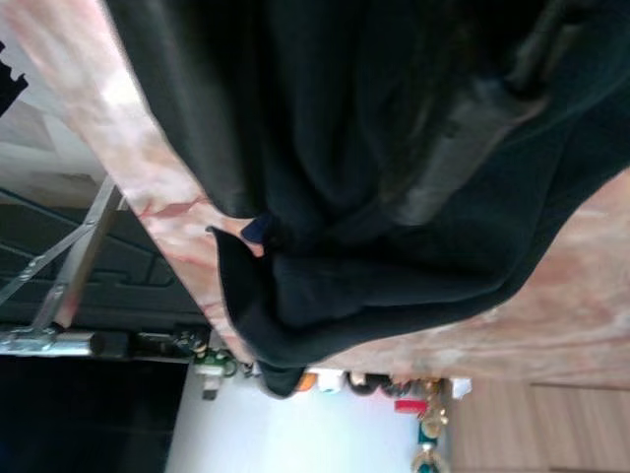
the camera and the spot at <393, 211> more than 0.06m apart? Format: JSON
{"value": true}
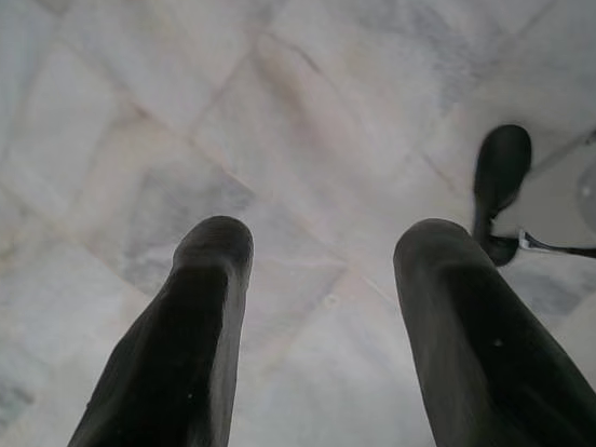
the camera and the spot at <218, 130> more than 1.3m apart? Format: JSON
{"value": false}
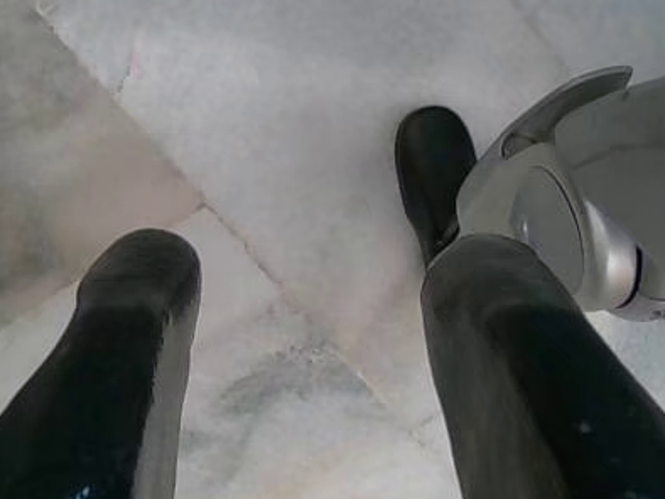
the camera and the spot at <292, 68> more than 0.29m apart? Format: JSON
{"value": true}
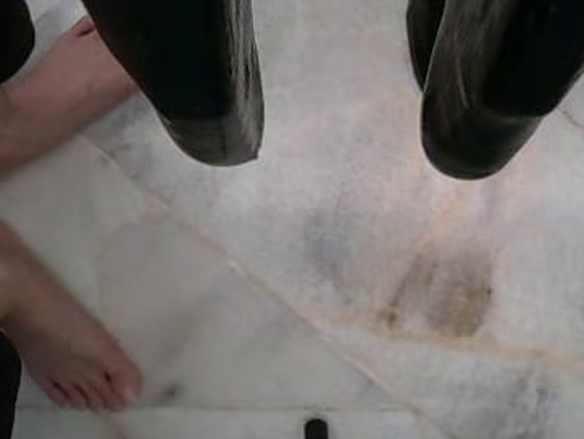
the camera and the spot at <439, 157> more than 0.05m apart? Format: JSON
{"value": true}
